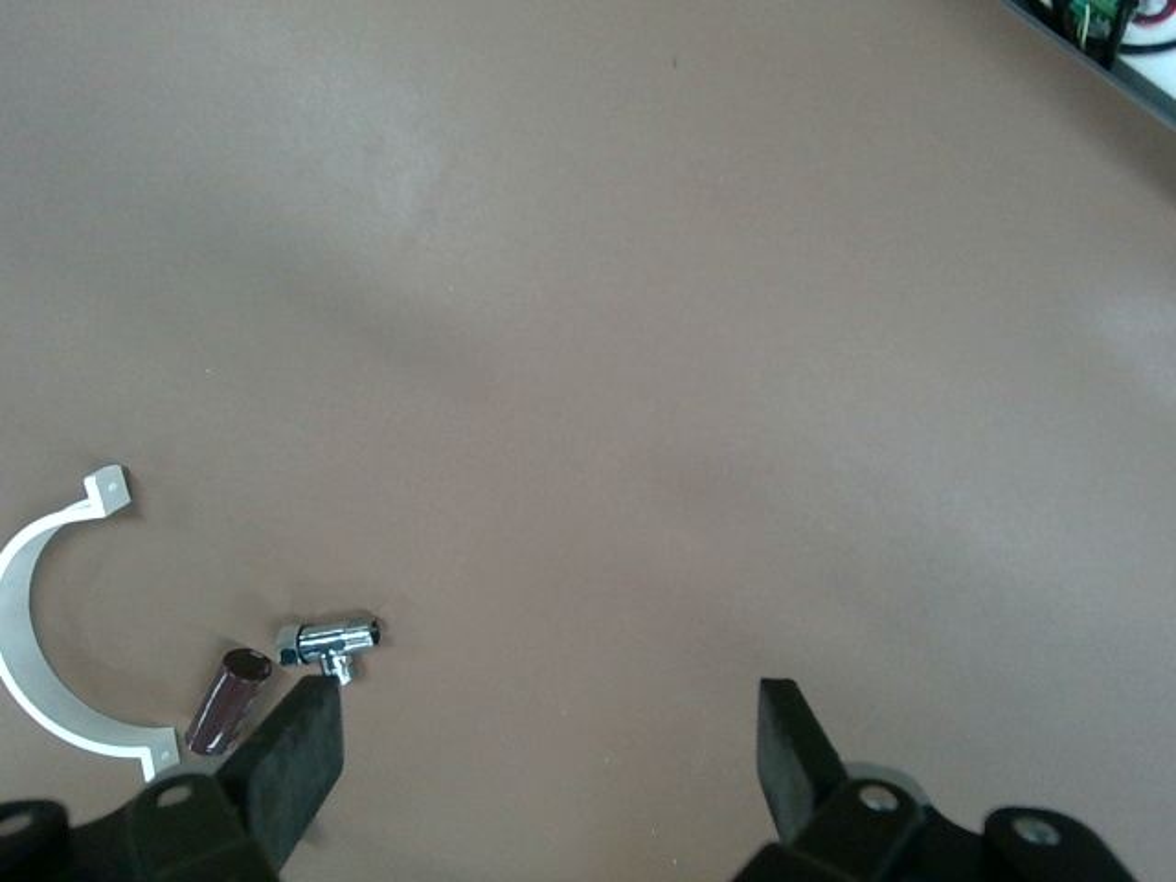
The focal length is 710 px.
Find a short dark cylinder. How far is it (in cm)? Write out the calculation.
Position in the image: (226, 697)
Edges: (198, 751), (255, 651)
Size in pixels = √((255 - 198)² + (751 - 651)²) = 115 px
Actual size ≈ 6.8 cm
Distance from the camera = focal length × actual size / size in pixels = 710 × 6.8 / 115 = 42.0 cm
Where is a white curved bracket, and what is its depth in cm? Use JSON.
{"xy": [21, 642], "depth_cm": 44.6}
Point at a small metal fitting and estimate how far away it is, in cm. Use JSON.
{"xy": [331, 642], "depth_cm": 42.7}
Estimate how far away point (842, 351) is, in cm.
40.7
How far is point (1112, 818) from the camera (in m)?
0.449
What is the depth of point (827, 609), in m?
0.432
